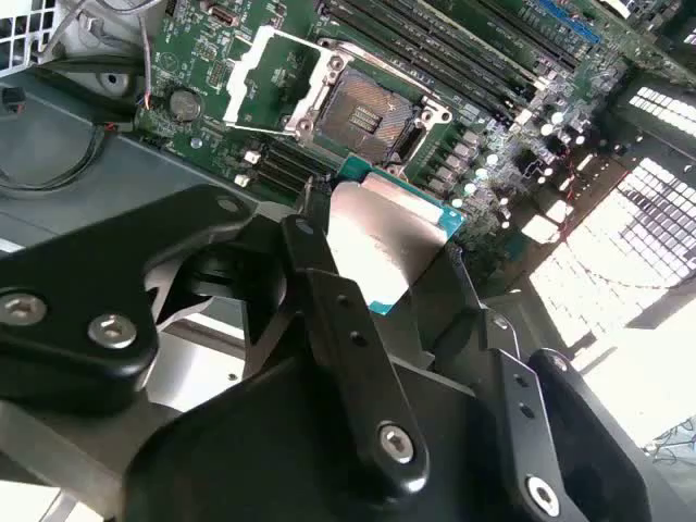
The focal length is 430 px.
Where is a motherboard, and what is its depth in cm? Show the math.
Position in the image: (464, 98)
Edges: (137, 124), (591, 124)
Span in the image = 591 − 137 = 454 px
Real span ≈ 31.9 cm
Distance from the camera = focal length × real span ÷ span in the image = 430 × 31.9 ÷ 454 = 30.2 cm
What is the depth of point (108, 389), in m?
0.060
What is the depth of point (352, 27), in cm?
26.5
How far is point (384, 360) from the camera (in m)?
0.077
